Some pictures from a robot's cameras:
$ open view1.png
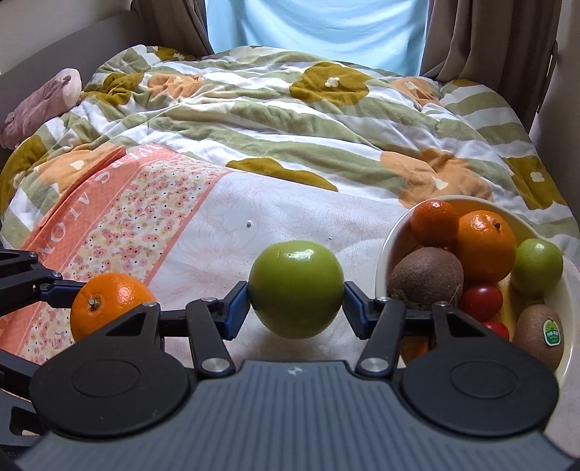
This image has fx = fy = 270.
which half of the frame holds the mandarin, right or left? Right.
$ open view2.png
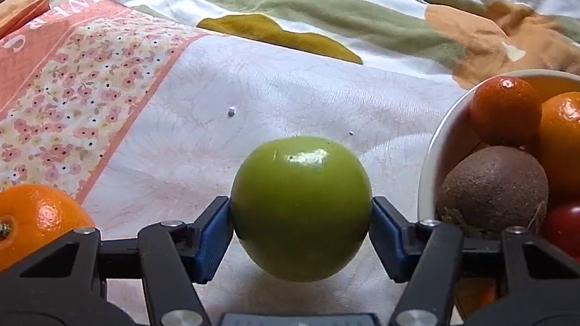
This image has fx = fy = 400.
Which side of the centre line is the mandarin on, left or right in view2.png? Right.
